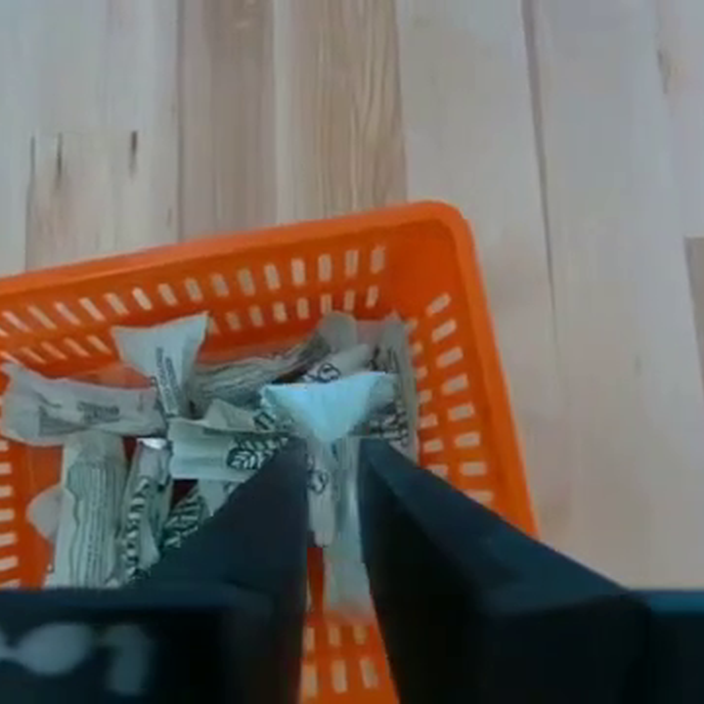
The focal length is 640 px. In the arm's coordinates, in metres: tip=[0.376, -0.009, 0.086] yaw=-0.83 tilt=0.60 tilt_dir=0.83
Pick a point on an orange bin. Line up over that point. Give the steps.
Orange bin: pixel (178, 294)
Spot straight below the gripper: (332, 492)
Gap right in the image ≈ -0.039 m
Gap up in the image ≈ 0.049 m
Image right, in the arm's axes = (cos(yaw), sin(yaw)) = (cos(-0.83), sin(-0.83)) = (0.675, -0.738)
Image up, in the arm's axes = (-sin(yaw), cos(yaw)) = (0.738, 0.675)
Move = gap right * image right + gap up * image up = -0.039 * (0.675, -0.738) + 0.049 * (0.738, 0.675) = (0.010, 0.062) m
New position = tip + move = (0.376, -0.009) + (0.010, 0.062) = (0.386, 0.053) m
Length of the move = sqrt(0.010^2 + 0.062^2) = 0.063 m
Lined up already (within 0.02 m)? 0.063 >= 0.02, so no
